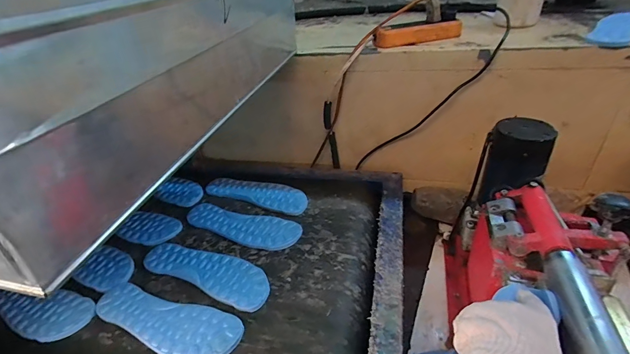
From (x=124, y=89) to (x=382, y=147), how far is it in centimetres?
61.8

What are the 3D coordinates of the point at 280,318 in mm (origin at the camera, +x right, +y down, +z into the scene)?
(-51, 213, 510)

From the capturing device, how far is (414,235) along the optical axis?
79.4 cm

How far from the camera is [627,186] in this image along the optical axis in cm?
74.5

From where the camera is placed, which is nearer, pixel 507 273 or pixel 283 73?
pixel 507 273

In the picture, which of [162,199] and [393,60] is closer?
[393,60]

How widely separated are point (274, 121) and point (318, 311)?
0.459m

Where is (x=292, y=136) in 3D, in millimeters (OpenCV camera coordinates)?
(-55, -98, 815)

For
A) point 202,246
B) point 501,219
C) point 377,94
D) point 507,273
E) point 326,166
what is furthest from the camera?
point 326,166

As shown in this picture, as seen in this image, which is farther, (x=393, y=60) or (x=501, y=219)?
(x=393, y=60)

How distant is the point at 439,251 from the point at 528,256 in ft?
0.954

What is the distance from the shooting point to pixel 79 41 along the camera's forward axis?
8.56 inches

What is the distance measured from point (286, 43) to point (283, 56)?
0.096ft

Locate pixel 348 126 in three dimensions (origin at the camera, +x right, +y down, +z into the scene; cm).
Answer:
(7.5, -11.5, 77.1)

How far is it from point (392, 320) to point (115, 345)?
1.340 ft

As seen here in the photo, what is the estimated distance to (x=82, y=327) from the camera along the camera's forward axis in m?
0.521

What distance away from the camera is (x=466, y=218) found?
647 millimetres

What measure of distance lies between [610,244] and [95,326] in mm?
714

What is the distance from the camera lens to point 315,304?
52.6 cm

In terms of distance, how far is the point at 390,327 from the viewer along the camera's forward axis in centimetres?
47.7

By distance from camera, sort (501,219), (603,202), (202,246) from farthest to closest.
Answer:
(202,246), (501,219), (603,202)

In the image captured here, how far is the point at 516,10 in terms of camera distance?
707mm

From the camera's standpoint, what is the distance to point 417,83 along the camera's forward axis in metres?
0.678
